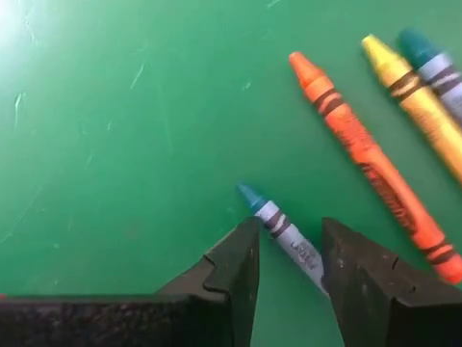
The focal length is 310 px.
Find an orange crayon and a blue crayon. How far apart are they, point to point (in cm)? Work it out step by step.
Orange crayon: pixel (374, 173), depth ≈ 10.2 cm
Blue crayon: pixel (283, 231), depth ≈ 11.2 cm
Gap in the image plane ≈ 3.6 cm
Depth gap = 11.2 - 10.2 = 1.0 cm
Distance = √(gap in the image plane² + depth gap²) = √(3.6² + 1.0²) = 3.7 cm
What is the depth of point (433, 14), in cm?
10.5
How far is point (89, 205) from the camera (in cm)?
12.6
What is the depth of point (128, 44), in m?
0.12
